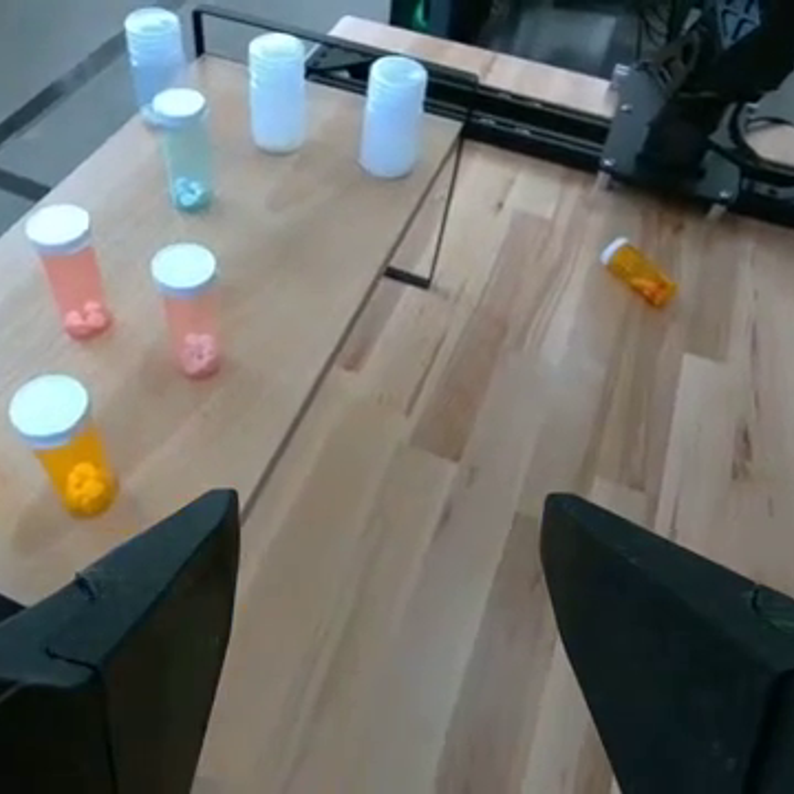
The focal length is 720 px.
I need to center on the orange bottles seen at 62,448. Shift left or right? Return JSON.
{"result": "left"}
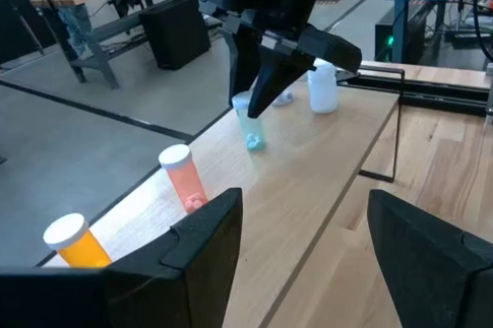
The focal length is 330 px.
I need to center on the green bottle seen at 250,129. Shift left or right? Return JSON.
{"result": "left"}
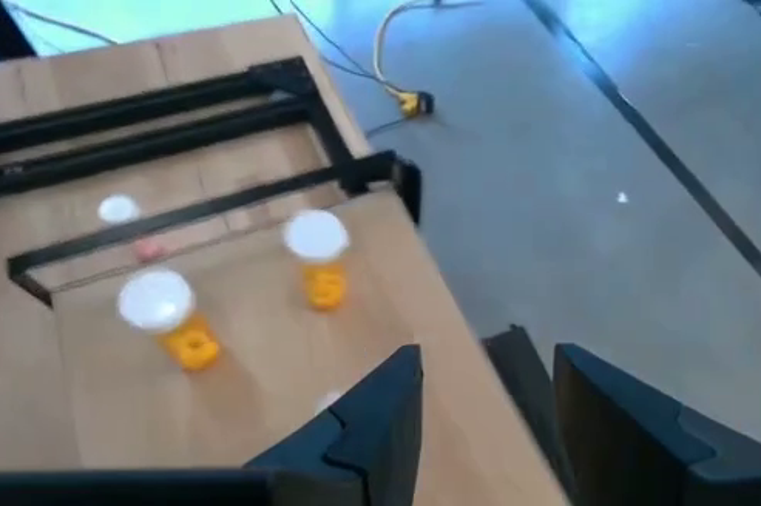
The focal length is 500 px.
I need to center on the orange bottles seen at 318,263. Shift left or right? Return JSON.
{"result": "left"}
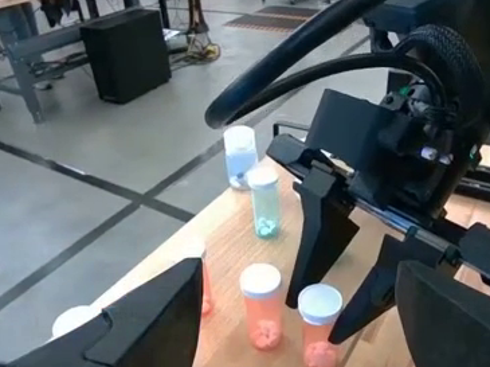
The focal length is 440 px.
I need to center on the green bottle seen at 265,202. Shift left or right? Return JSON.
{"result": "left"}
